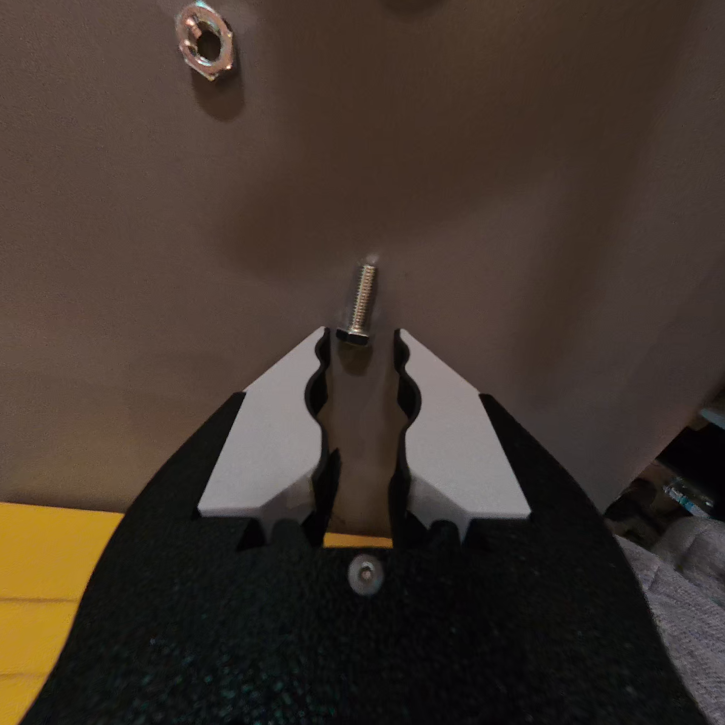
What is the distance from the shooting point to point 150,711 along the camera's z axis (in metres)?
0.037

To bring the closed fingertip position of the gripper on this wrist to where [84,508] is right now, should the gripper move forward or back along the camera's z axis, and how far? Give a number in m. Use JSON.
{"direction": "forward", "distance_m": 0.033}

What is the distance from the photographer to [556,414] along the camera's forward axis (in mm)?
201

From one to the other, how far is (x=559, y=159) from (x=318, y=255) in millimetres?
115

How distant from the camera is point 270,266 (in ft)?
0.455

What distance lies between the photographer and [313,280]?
14.4 centimetres

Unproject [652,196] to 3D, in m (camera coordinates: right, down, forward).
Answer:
(0.140, -0.080, 0.146)

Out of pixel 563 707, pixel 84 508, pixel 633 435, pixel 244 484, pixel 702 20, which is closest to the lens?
pixel 563 707

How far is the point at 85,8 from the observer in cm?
9.7

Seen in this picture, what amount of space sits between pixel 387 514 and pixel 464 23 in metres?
0.261

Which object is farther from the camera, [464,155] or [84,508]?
[84,508]

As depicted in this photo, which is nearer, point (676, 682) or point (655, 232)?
point (676, 682)

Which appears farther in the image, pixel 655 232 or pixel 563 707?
pixel 655 232

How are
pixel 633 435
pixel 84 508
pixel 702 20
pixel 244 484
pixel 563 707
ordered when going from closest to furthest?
1. pixel 563 707
2. pixel 244 484
3. pixel 702 20
4. pixel 84 508
5. pixel 633 435

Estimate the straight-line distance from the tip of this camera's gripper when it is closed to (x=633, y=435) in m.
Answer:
0.217

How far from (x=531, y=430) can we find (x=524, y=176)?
152mm

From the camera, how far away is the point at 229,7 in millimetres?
101

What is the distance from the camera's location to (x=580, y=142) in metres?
0.132

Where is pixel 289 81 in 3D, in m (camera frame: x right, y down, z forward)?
(-0.027, -0.103, 0.112)

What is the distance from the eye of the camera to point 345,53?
0.362 feet

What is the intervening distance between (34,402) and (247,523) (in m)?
0.169

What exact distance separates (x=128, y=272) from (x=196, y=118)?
2.68 inches

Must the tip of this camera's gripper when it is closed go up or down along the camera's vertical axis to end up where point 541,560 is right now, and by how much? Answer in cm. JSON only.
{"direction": "down", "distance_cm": 5.1}

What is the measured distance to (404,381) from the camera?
10.5 centimetres

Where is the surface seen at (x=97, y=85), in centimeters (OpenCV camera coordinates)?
(-9.2, -9.6, 10.5)

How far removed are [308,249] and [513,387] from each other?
144 mm

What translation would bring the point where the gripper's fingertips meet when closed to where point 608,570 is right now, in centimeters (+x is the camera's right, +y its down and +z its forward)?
(4.3, 5.2, -9.8)
